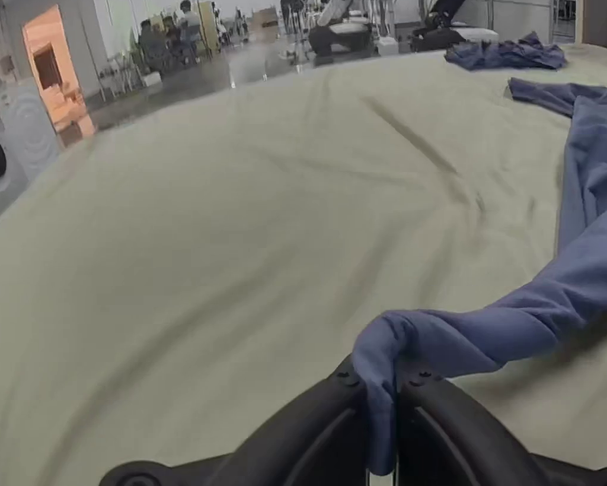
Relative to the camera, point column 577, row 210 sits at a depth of 218 mm.
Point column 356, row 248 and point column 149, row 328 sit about 179 mm from each other.
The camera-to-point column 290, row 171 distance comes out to 398 mm.
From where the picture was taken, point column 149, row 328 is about 251 mm away.
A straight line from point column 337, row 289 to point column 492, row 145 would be 275 mm long.
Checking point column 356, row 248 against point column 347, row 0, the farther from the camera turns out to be point column 347, row 0.
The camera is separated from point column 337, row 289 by 237 mm.
